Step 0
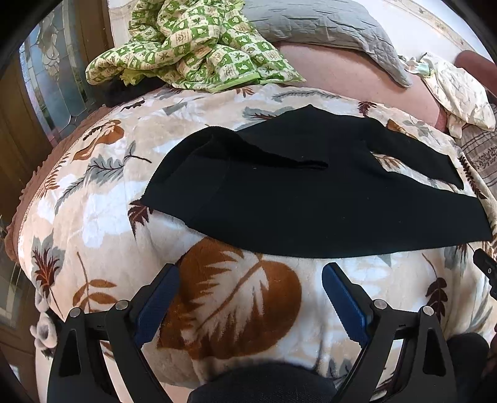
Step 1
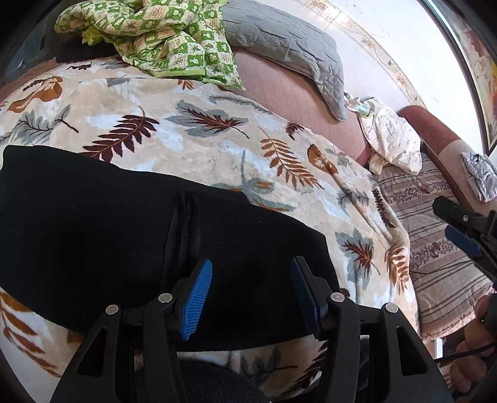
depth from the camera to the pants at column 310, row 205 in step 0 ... 19.2 centimetres
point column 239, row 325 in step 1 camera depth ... 13.7 centimetres
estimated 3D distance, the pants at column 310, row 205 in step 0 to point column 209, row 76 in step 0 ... 48.6 centimetres
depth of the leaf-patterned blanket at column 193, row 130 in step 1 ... 27.9 centimetres
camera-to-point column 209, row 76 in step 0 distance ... 43.8 centimetres
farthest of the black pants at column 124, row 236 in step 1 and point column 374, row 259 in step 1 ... Point column 374, row 259 in step 1
